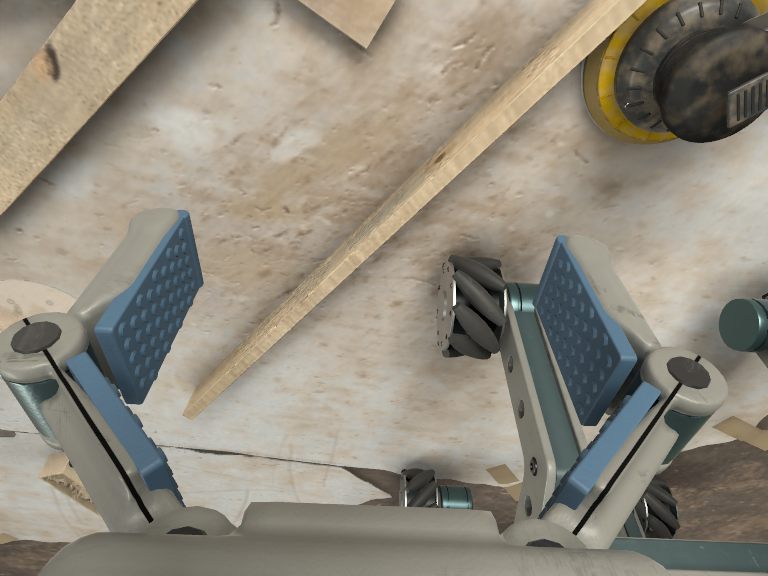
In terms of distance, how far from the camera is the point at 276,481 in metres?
0.872

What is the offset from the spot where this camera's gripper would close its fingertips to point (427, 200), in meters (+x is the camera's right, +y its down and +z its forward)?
(0.042, -0.071, 0.305)

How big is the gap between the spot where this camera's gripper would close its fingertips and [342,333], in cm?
49.7

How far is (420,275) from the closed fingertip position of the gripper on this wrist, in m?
0.430

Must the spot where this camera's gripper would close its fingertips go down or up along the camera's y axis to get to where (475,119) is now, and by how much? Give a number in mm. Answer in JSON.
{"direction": "up", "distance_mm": 140}

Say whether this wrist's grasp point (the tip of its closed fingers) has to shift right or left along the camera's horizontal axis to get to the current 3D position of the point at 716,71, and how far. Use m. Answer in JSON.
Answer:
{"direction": "right", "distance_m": 0.230}

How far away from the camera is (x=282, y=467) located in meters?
0.841

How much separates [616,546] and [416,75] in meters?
0.437

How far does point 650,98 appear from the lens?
389 millimetres

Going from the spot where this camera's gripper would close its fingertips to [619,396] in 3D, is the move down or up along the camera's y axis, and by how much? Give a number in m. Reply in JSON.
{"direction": "down", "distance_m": 0.033}

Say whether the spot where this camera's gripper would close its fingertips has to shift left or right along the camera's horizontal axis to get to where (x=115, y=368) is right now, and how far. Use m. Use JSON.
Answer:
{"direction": "left", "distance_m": 0.052}

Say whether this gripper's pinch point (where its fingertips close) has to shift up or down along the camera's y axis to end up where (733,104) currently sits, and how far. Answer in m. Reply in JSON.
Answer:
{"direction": "up", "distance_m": 0.114}

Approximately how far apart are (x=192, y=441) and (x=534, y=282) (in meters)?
0.592

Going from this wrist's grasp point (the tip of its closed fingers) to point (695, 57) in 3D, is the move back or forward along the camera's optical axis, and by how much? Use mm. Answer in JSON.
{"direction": "forward", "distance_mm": 195}

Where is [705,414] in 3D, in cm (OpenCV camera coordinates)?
(6.0, 2.4, 9.1)

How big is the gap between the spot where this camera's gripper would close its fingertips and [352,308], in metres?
0.464

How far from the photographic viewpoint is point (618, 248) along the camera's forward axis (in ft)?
1.768

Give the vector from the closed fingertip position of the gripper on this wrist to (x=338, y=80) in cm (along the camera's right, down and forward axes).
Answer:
(-3.7, -17.2, 28.6)

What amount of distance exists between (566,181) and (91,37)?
427 millimetres

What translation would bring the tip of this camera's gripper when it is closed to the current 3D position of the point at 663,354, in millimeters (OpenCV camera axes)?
(59, 22, -39)
